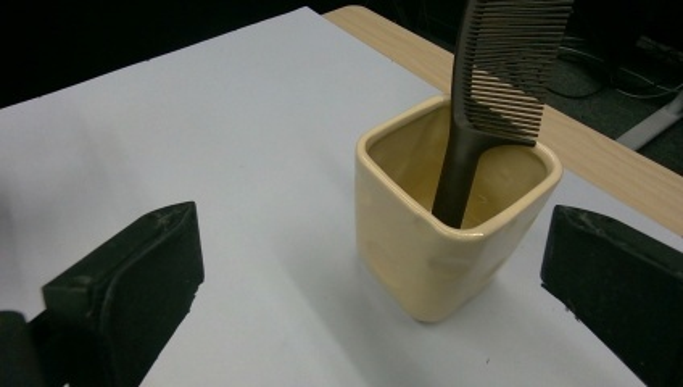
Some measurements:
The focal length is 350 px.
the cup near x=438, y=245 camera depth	154 millimetres
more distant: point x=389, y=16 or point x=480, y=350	point x=389, y=16
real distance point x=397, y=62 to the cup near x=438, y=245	363 millimetres
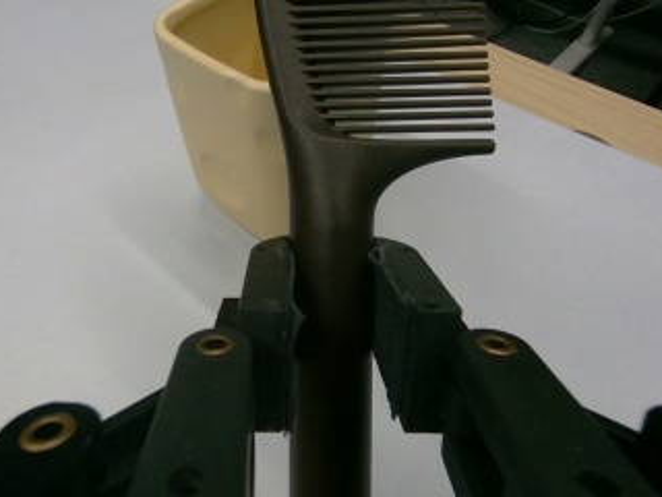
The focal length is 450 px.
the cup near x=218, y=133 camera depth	196 millimetres
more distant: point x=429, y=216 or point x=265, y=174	point x=429, y=216
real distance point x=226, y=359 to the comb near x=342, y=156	46 millimetres
